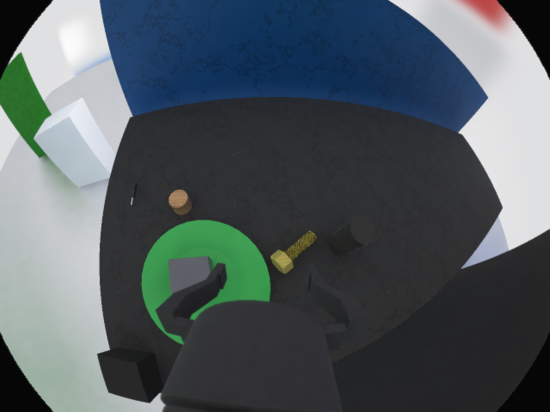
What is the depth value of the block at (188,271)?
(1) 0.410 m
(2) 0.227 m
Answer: 2
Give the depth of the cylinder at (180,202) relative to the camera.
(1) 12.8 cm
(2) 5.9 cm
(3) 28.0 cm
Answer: 3
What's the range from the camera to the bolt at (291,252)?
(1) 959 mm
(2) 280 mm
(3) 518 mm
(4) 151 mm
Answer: 2
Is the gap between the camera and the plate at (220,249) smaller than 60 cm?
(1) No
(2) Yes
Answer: 2
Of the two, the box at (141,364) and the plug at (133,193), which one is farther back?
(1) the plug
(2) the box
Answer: 1
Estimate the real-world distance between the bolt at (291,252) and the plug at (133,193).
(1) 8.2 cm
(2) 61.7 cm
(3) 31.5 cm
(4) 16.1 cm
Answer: 3
